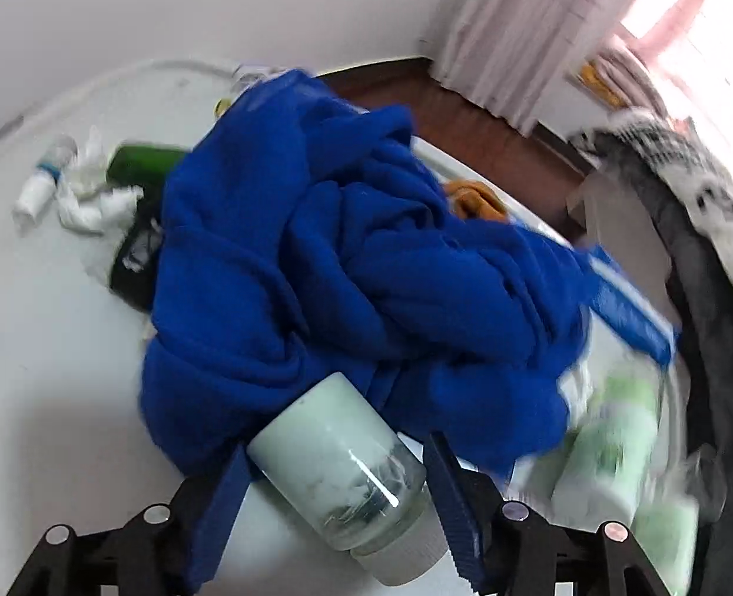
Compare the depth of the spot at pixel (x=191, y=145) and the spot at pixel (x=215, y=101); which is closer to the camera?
spot at pixel (x=191, y=145)
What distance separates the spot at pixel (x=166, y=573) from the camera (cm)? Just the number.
4.7
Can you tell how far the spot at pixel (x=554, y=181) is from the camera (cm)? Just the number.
140.0
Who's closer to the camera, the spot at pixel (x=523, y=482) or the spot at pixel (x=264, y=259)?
spot at pixel (x=264, y=259)
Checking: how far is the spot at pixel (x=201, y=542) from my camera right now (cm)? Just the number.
5.9
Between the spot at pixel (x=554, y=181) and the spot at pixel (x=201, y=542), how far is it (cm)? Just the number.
170.5
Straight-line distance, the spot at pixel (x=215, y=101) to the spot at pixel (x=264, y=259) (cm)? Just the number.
22.8
